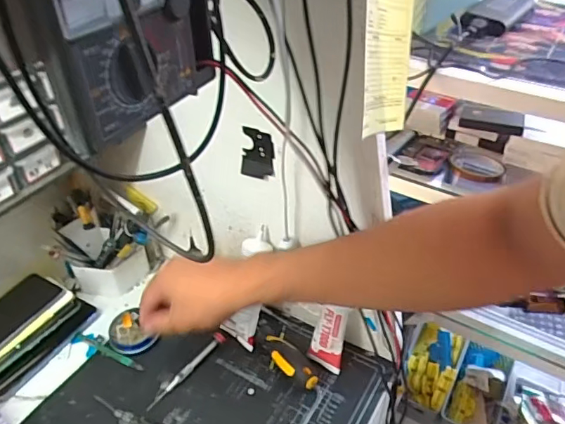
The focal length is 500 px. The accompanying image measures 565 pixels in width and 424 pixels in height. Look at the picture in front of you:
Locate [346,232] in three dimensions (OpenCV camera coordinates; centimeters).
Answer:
(6.2, 2.0, 47.4)

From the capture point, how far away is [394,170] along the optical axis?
0.757 meters

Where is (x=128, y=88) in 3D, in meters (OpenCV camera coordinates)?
(-0.092, -0.073, 0.294)

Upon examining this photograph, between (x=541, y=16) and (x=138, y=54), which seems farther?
(x=541, y=16)

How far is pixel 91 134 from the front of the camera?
0.935 ft

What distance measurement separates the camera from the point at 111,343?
0.614m

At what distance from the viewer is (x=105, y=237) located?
2.157ft

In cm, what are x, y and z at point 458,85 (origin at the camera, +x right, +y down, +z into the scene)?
(20.4, -14.7, 57.2)

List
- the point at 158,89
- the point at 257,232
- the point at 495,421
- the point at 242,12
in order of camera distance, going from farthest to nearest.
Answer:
the point at 495,421, the point at 257,232, the point at 242,12, the point at 158,89

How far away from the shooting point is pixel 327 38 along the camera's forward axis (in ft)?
1.307

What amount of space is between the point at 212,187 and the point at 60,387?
29.9cm

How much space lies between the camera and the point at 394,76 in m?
0.440

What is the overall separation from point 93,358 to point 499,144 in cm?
69.1

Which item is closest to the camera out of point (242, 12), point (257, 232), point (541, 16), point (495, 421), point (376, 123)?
point (242, 12)

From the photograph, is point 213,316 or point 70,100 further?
point 213,316

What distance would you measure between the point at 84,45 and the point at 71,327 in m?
0.486

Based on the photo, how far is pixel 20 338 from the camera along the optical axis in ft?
1.973

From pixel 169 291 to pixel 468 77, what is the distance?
0.403 m

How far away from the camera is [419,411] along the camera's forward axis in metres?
1.010

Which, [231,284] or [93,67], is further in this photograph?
[231,284]

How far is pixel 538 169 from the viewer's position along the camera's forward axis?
2.564 ft

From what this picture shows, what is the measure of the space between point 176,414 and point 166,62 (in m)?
0.412

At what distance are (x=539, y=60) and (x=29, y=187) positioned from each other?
594 millimetres
